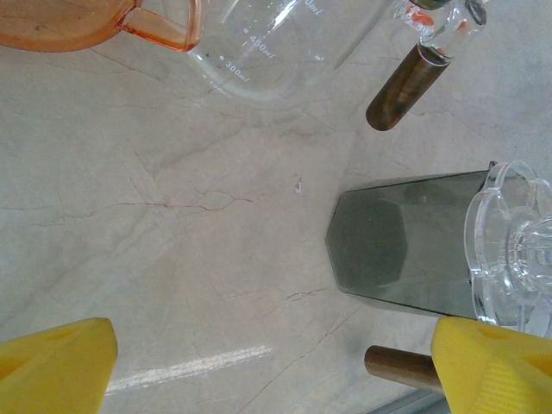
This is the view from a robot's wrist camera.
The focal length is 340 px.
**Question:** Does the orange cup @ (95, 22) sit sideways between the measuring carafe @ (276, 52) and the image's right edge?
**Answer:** No.

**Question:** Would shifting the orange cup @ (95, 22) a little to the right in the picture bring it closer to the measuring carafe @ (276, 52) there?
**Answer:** Yes.

